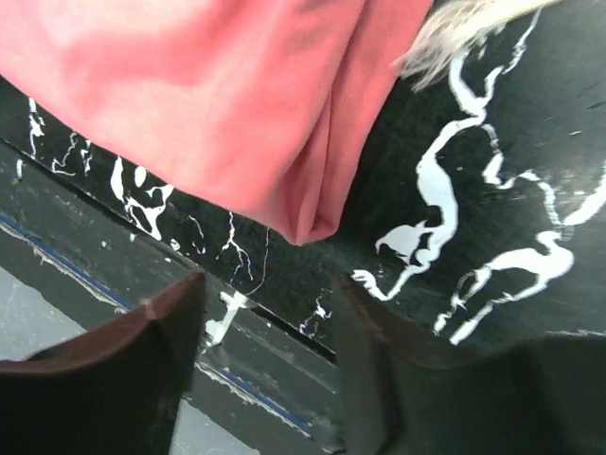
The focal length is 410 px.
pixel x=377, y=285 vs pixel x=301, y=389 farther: pixel x=301, y=389
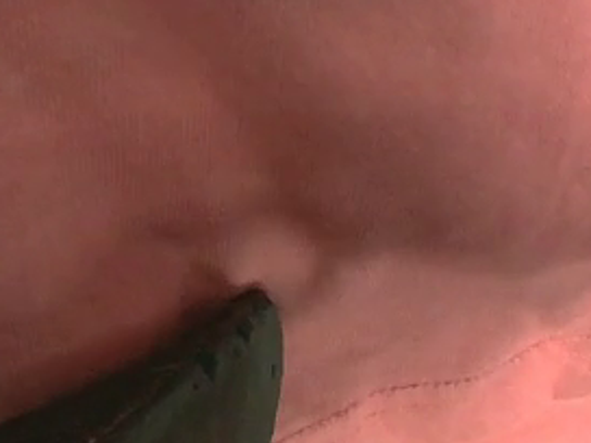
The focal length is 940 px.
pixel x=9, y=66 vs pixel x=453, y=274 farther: pixel x=453, y=274
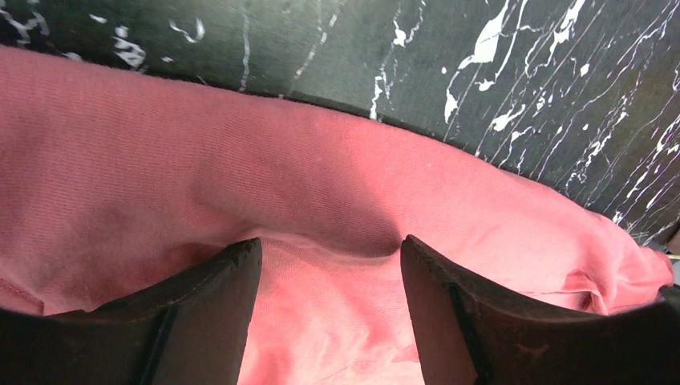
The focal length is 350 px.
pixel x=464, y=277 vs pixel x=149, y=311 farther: pixel x=464, y=277
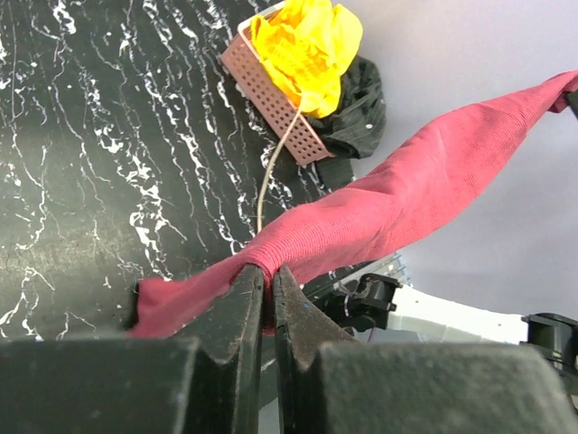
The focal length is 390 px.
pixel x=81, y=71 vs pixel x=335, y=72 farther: pixel x=335, y=72
